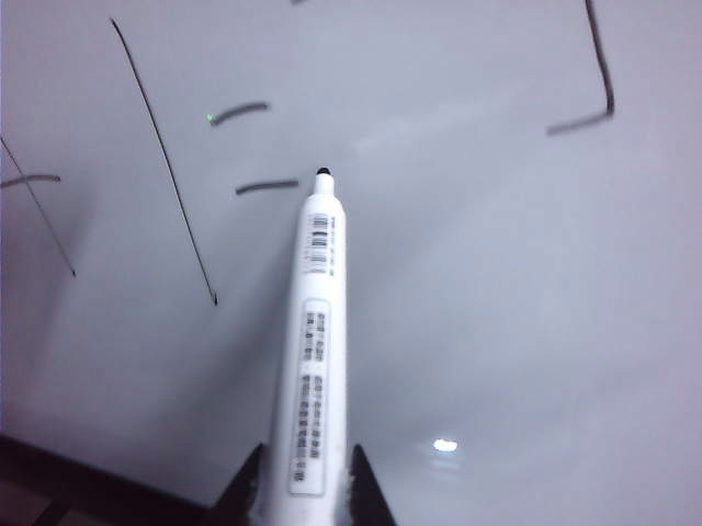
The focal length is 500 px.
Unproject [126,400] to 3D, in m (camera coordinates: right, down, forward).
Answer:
(-0.163, 0.099, 0.355)

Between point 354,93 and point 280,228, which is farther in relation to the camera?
point 280,228

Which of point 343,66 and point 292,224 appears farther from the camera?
point 292,224

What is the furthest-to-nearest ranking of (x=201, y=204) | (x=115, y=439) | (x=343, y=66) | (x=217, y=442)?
(x=115, y=439) > (x=217, y=442) > (x=201, y=204) > (x=343, y=66)

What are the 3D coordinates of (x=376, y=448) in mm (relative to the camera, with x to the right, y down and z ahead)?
(10, 101, 269)

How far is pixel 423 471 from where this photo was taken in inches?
10.44

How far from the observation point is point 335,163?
0.17m

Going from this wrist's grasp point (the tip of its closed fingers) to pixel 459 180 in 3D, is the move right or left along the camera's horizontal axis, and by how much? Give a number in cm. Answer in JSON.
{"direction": "right", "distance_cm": 4.2}

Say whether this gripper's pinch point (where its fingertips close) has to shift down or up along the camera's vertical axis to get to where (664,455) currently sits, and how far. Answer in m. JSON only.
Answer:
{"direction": "down", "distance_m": 0.039}

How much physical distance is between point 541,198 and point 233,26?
0.366 feet

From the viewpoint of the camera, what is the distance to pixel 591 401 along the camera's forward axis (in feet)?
0.64

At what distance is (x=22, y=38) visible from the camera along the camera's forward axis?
0.645ft

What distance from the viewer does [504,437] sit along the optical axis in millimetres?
226

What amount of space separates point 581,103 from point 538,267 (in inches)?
2.21

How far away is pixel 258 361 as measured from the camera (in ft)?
0.86

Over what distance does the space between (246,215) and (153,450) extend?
0.898 feet

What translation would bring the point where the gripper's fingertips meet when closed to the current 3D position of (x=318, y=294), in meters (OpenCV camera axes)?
(0.000, -0.029, 0.022)

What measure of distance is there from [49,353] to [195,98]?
0.27 metres

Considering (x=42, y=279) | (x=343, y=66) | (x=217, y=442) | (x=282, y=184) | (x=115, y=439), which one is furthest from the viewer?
(x=115, y=439)

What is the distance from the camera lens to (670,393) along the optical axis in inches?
7.05

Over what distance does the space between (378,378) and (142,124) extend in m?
0.15

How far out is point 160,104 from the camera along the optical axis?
189 millimetres

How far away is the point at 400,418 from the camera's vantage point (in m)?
0.25

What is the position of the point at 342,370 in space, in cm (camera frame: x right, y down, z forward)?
(-0.3, 2.3, 10.5)

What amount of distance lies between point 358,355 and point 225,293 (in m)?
0.07

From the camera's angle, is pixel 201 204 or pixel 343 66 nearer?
pixel 343 66

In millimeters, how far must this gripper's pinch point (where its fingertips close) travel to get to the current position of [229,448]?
267
